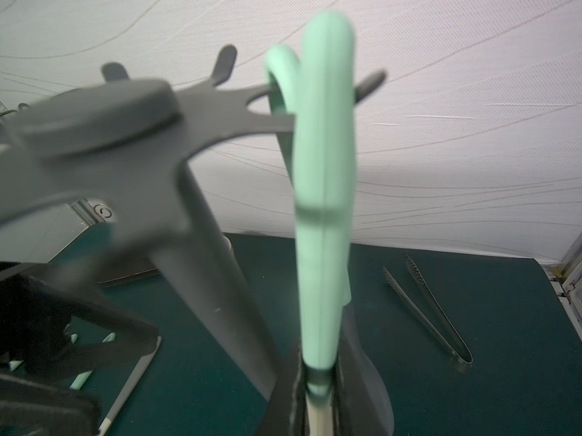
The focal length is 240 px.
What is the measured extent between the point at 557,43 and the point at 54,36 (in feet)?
2.465

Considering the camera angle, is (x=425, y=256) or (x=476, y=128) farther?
(x=425, y=256)

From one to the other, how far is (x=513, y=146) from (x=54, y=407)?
1.663ft

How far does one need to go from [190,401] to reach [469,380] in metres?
0.414

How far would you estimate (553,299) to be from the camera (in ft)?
1.236

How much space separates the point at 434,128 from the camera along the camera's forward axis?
35.1 cm

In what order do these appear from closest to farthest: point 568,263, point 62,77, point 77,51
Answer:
1. point 568,263
2. point 77,51
3. point 62,77

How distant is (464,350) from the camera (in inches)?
13.97

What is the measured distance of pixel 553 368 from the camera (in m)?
0.317

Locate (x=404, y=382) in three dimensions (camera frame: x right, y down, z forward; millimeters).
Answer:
(168, 225, 348)

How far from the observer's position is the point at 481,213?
0.404 m

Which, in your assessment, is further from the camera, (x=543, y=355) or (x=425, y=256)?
(x=425, y=256)

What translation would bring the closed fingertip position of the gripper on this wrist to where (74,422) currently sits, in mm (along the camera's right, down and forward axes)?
(-108, 37, 28)

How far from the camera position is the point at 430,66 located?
1.001 ft

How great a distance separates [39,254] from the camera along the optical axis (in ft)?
2.266

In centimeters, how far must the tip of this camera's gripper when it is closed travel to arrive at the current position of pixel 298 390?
3.5

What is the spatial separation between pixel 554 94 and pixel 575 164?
10.8cm

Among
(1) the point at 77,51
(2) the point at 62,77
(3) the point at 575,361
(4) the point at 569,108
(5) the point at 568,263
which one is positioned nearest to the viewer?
(4) the point at 569,108

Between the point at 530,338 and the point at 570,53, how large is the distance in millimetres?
371

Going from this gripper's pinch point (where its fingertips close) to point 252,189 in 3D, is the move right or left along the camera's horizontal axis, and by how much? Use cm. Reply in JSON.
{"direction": "left", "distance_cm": 9.1}

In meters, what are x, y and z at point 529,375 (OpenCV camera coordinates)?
(0.339, 0.210, 0.318)

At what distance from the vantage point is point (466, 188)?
0.388m

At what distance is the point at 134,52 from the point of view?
43.1cm

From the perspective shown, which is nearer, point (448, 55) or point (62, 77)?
point (448, 55)

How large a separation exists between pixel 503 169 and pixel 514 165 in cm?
1.4

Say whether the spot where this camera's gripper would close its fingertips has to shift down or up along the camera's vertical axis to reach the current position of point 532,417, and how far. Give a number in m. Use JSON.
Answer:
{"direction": "down", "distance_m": 0.192}

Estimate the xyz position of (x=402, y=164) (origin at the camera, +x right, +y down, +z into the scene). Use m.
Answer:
(0.193, -0.086, 0.403)
